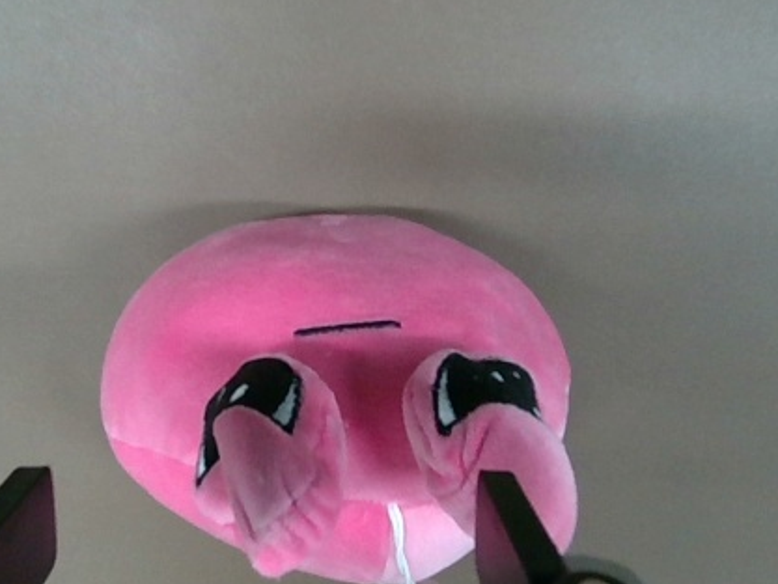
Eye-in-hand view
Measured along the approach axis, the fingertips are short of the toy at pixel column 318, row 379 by 40 millimetres.
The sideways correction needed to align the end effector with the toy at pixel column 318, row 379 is 13 millimetres right.
